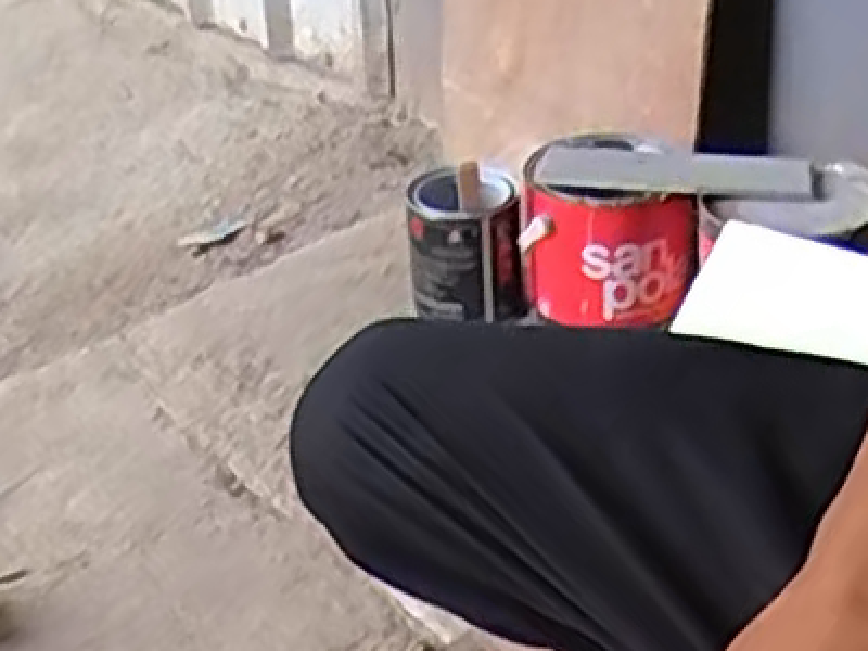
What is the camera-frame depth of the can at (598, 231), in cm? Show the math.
Opposite edges: (611, 132), (611, 327)
Real span across the line of sight ≈ 18.0 cm
Apparent span = 327 − 132 = 195 px
Focal length ≈ 1220 px
Depth = focal length × real span / apparent span = 1220 × 18.0 / 195 = 112.6 cm
